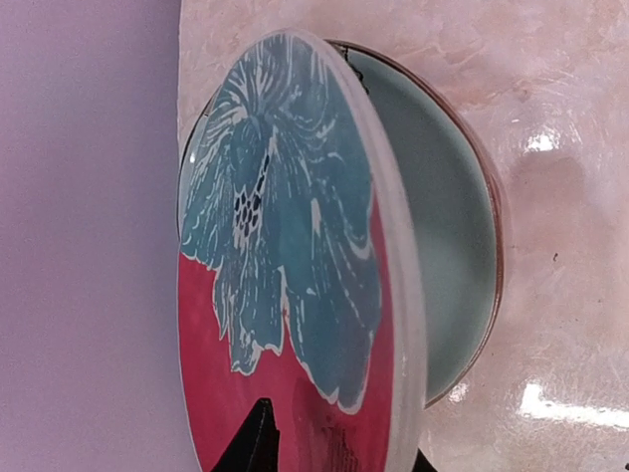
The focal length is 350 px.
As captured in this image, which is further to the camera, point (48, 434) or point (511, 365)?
point (48, 434)

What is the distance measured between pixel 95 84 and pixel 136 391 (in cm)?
29.7

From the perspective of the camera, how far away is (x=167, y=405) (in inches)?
12.95

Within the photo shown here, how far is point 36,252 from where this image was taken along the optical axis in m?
0.226

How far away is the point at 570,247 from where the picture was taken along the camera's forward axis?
0.399 ft

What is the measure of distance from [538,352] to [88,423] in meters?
0.366

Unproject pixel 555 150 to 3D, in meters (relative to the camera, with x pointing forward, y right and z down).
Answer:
(0.120, 0.101, -0.036)

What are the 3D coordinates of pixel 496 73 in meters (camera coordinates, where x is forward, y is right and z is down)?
(0.129, 0.079, -0.071)

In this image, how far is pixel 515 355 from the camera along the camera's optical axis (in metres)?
0.142

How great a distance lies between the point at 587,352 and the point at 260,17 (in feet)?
0.879

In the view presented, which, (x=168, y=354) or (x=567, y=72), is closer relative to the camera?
(x=567, y=72)

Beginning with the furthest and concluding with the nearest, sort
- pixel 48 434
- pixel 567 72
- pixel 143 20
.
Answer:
pixel 143 20 > pixel 48 434 > pixel 567 72

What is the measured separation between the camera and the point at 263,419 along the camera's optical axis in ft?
0.261

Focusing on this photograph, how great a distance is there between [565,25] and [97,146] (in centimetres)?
34.0

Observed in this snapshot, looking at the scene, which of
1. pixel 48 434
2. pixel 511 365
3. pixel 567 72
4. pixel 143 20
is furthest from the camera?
pixel 143 20

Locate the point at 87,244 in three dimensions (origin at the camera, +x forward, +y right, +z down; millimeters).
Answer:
(264, -199, 7)

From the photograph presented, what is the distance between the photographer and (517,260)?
0.451 feet

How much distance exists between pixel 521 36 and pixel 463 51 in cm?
2.9

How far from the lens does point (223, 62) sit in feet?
0.749

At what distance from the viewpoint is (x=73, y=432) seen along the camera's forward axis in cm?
24.1

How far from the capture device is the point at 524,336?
0.138m

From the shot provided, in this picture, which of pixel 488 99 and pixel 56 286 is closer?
pixel 488 99

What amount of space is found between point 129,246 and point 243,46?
204mm
